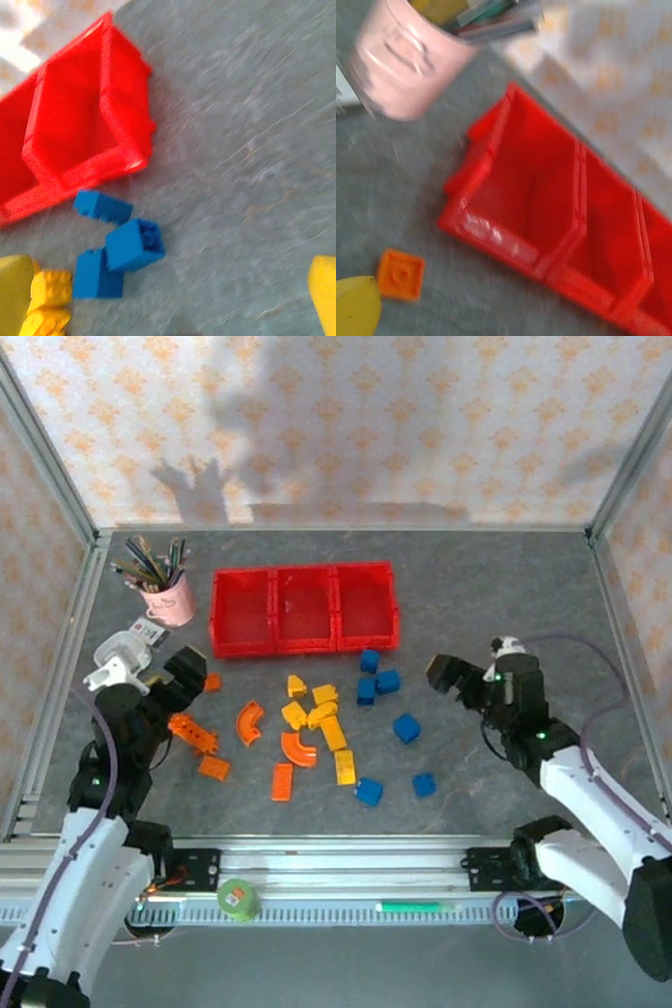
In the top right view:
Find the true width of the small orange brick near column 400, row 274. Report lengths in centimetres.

About 3.5cm, judging by the image.

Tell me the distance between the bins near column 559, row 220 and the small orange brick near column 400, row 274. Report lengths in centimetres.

The distance is about 17.2cm.

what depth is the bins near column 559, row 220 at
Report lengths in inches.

13.9in.

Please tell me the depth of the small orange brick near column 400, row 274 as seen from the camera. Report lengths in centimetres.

The camera is 24.6cm from the small orange brick near column 400, row 274.

